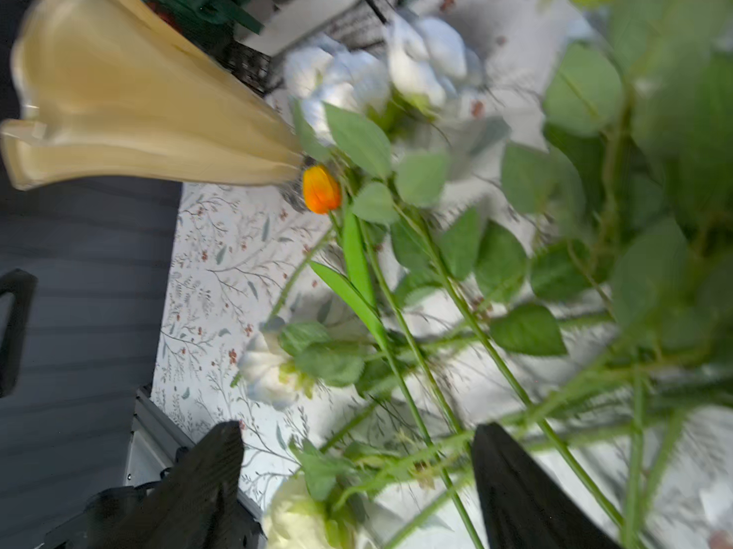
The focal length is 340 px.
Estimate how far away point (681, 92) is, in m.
0.140
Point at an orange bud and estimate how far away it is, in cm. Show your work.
Pixel: (320, 187)
Edge pixels: (315, 165), (326, 213)
Apparent span = √((326 − 315)² + (213 − 165)²) = 49 px
Physical span ≈ 4.3 cm
Distance from the camera = focal length × physical span / apparent span = 340 × 4.3 / 49 = 29.8 cm
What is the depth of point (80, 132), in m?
0.188
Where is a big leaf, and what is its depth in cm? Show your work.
Pixel: (526, 332)
Edge pixels: (528, 303), (528, 354)
Apparent span = 354 − 303 = 51 px
Physical span ≈ 2.8 cm
Distance from the camera = focal length × physical span / apparent span = 340 × 2.8 / 51 = 18.7 cm
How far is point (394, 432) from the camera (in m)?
0.262
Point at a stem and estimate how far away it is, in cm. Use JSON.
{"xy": [316, 249], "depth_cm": 34.5}
